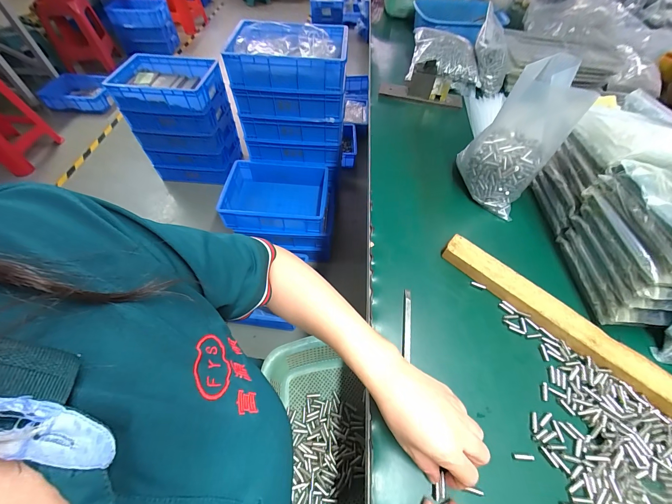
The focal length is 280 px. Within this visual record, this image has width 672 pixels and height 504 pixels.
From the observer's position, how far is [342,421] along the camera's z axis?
17.48 inches

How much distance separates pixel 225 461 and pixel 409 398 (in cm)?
16.5

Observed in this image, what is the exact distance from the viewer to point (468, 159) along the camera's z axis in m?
0.505

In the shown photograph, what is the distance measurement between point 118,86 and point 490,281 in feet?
4.982

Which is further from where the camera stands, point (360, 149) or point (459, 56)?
point (360, 149)

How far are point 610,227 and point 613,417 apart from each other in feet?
0.772

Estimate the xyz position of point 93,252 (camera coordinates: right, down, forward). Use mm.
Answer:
(-153, 0, 178)

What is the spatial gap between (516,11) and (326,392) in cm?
151.2

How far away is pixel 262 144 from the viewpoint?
1169mm

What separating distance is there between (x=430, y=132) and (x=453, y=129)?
0.169 feet

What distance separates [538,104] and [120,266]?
1.885 ft

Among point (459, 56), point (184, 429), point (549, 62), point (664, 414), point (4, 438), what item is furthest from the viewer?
point (459, 56)

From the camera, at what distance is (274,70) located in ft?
3.077

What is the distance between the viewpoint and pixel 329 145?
1161mm

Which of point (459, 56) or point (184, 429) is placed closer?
point (184, 429)

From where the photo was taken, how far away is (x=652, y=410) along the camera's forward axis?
33.4 centimetres

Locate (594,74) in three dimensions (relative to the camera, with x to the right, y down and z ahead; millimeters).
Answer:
(663, -455, 726)

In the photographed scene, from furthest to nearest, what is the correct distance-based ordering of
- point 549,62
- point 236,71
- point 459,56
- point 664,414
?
point 236,71
point 459,56
point 549,62
point 664,414

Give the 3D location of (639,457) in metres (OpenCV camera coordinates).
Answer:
(0.331, 0.224, 0.309)

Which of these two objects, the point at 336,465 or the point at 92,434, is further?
the point at 336,465

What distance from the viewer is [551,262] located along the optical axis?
48.6cm

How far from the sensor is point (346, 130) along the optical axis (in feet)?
5.877

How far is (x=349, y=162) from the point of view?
5.512 ft
